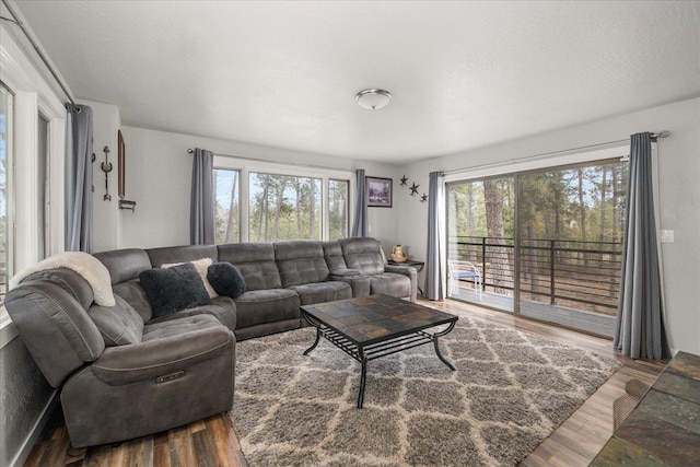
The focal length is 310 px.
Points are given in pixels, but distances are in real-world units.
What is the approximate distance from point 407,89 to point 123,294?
2897mm

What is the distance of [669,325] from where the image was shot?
2914 mm

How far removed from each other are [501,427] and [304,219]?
376cm

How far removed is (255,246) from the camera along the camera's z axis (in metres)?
4.10

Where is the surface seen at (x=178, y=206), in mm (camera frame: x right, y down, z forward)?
(-2164, -346, 3904)

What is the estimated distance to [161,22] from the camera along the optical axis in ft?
5.71

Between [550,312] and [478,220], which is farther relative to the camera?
[478,220]

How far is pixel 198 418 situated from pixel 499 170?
14.4ft

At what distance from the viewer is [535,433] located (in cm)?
181

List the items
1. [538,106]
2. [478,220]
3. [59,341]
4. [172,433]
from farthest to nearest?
[478,220] → [538,106] → [172,433] → [59,341]

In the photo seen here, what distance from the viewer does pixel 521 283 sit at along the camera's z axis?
4.29 m

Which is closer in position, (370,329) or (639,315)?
(370,329)

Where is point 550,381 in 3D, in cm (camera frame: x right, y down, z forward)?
(157, 115, 241)

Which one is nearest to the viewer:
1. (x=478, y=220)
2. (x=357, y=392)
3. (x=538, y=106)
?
(x=357, y=392)

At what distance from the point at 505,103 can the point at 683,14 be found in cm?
127

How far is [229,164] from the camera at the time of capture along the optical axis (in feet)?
13.8

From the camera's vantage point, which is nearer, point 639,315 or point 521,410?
point 521,410

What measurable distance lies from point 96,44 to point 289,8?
1.35 meters

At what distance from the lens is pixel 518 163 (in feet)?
13.4

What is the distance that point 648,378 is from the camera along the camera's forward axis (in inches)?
98.7

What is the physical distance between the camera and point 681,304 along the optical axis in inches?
113

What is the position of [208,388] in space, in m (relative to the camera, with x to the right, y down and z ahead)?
(-0.86, 0.94, 1.87)

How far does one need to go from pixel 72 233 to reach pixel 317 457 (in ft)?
8.42
